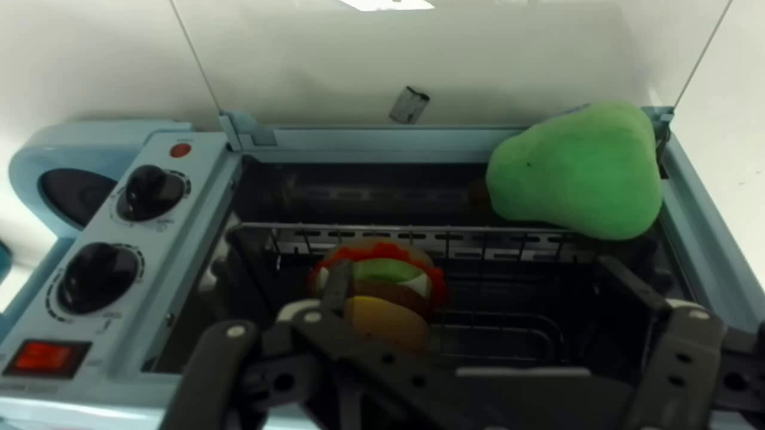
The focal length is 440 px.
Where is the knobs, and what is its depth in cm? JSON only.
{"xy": [98, 278], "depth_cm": 20.9}
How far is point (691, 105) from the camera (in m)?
0.264
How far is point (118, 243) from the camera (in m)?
0.224
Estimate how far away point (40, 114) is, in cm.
32.3
